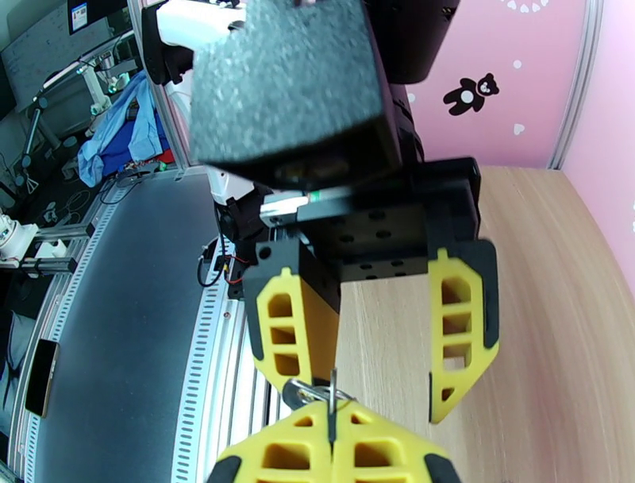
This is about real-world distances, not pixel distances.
How much is the distance from point column 559, row 135 to point column 120, row 17?

Roughly 352.3 centimeters in a straight line.

depth from camera for point column 525, row 210

Around 63.2 centimeters.

What depth does the camera see point column 482, row 361 at?

Its depth is about 10.3 centimeters.

How much distance separates the camera from point column 559, row 135?

72.4 centimeters.

I'm checking: point column 120, row 17 further than 120 centimeters from the camera? (Y/N)

Y.

